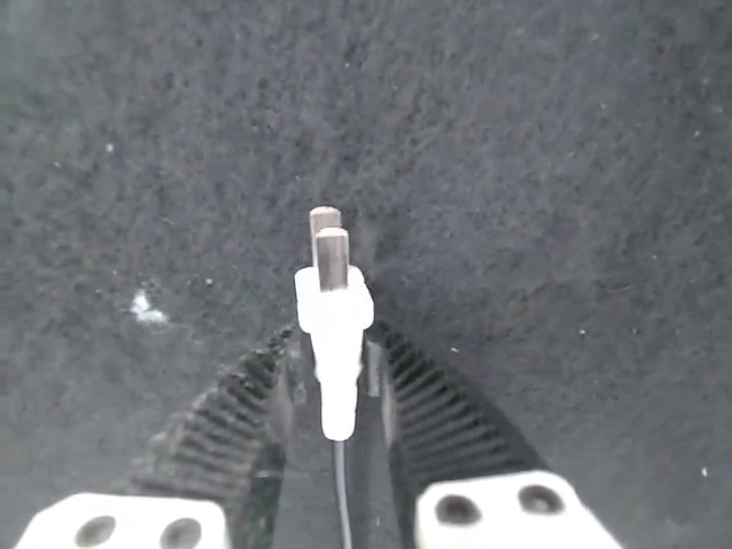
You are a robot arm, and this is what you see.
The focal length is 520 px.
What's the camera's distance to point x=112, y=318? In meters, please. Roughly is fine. 0.12 meters
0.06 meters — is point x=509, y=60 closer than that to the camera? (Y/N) N
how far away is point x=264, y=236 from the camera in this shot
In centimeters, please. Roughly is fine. 11 centimeters
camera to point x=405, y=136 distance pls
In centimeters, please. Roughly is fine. 11 centimeters
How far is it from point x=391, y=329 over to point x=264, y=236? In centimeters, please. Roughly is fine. 4 centimeters
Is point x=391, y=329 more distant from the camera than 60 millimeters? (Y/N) Y
